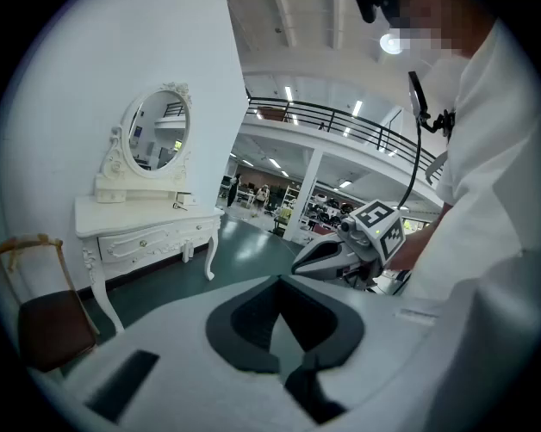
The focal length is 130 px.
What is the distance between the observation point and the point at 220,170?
1.68 metres

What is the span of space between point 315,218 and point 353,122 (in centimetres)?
320.2

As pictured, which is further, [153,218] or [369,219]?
[153,218]

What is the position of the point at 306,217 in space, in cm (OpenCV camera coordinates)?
(104.7, 3.8, 370.8)

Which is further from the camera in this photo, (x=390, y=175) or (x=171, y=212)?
(x=390, y=175)

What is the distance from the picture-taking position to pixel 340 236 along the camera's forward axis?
0.21 metres

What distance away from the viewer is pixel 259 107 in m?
3.72

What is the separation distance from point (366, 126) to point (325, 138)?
5.048ft

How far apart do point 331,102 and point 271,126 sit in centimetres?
203.4

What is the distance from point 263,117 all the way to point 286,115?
826 millimetres

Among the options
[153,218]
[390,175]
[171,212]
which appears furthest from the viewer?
[390,175]

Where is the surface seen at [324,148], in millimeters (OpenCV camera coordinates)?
(1541, -1953, 3309)

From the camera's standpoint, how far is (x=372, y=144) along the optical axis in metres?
3.10

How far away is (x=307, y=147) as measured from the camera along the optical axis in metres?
3.50

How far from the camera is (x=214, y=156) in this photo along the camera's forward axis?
4.778 feet

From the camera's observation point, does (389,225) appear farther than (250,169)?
No

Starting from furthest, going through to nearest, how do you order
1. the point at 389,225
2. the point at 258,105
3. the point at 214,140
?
the point at 258,105
the point at 214,140
the point at 389,225

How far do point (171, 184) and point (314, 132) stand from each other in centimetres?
380.4

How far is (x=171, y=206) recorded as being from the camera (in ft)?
2.70

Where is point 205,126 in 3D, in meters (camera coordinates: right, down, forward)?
(-0.681, -0.926, 1.112)

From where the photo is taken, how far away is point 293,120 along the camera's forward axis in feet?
12.30

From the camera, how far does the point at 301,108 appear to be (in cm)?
343.9

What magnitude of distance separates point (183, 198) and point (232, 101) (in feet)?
4.47
